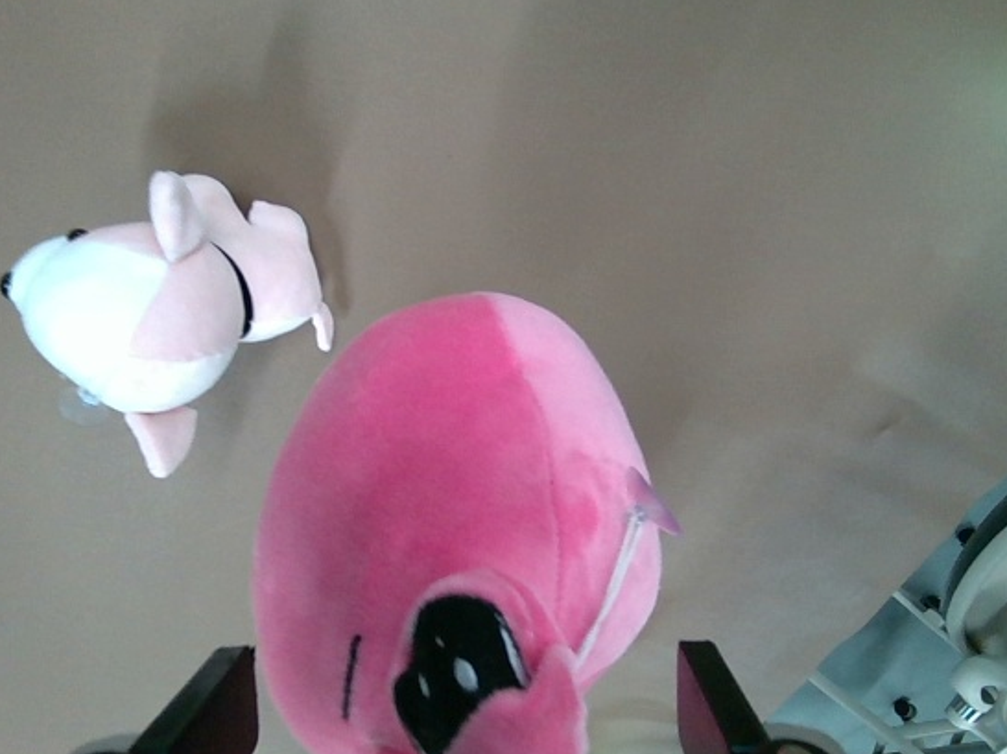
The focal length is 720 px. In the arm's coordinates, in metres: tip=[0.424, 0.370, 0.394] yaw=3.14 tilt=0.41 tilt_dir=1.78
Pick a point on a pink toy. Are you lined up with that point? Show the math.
Pink toy: pixel (458, 555)
Where the gripper would land: (465, 639)
Error right in the image ~ -0.001 m
Error up in the image ~ -0.001 m
Image right, in the arm's axes = (cos(yaw), sin(yaw)) = (cos(3.14), sin(3.14)) = (-1.000, 0.002)
Image up, in the arm's axes = (-sin(yaw), cos(yaw)) = (-0.002, -1.000)
Move = error right * image right + error up * image up = -0.001 * (-1.000, 0.002) + (-0.001) * (-0.002, -1.000) = (0.001, 0.001) m
Target = tip + move = (0.424, 0.370) + (0.001, 0.001) = (0.425, 0.371) m
Length of the move = sqrt(0.001**2 + 0.001**2) = 0.001 m
Lined up (within 0.02 m)? 0.001 < 0.02, so yes
